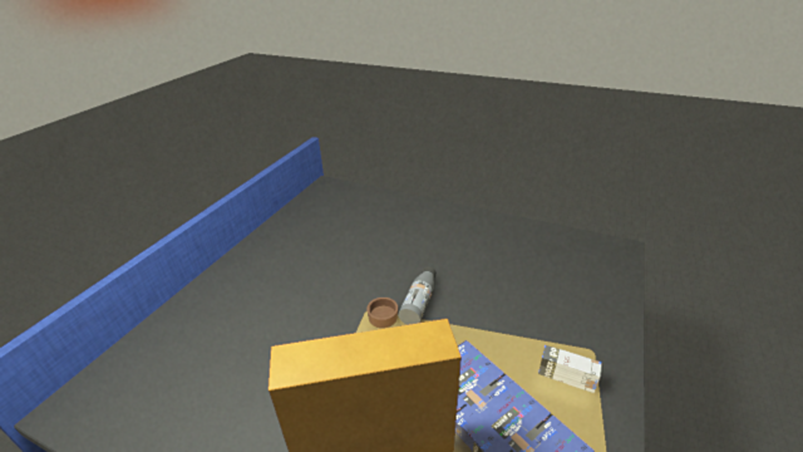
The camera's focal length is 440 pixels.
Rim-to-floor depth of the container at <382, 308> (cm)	2.0 cm
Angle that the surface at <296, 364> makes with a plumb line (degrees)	90 deg
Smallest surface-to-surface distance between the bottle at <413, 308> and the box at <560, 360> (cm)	22.8 cm
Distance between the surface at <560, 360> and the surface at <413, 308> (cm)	27.3 cm
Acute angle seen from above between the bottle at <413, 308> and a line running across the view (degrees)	71 deg
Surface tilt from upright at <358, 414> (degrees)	0 deg
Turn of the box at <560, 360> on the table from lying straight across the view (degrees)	25 deg
